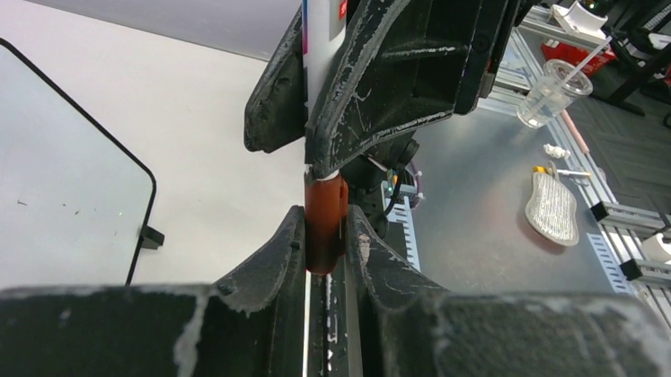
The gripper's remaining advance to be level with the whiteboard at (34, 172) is 10.6cm.
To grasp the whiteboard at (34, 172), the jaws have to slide left.
